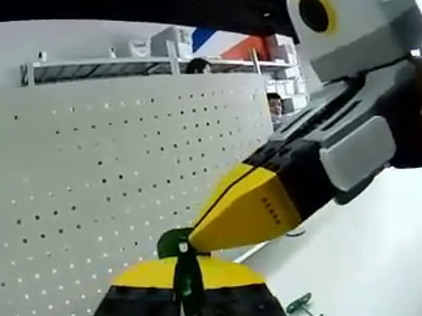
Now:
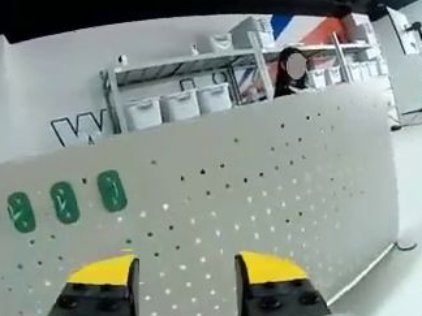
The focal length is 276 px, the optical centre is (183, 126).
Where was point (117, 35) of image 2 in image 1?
[41, 31]
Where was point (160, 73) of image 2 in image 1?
[77, 73]
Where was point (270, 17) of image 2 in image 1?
[193, 29]
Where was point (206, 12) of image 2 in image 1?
[130, 18]
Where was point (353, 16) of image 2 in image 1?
[276, 36]
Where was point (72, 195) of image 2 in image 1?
out of view
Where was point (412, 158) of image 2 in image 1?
hidden
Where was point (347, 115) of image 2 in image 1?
[224, 101]
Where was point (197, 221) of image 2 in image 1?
[69, 172]
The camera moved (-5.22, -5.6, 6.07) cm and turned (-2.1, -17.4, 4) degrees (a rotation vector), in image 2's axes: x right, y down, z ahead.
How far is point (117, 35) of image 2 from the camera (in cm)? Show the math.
Same point in image 1: (41, 31)
Lens distortion: too large to triangulate
Estimated depth ≈ 292.3 cm
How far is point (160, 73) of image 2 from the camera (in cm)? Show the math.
Same point in image 1: (77, 73)
Lens distortion: too large to triangulate
Estimated depth ≈ 270.0 cm
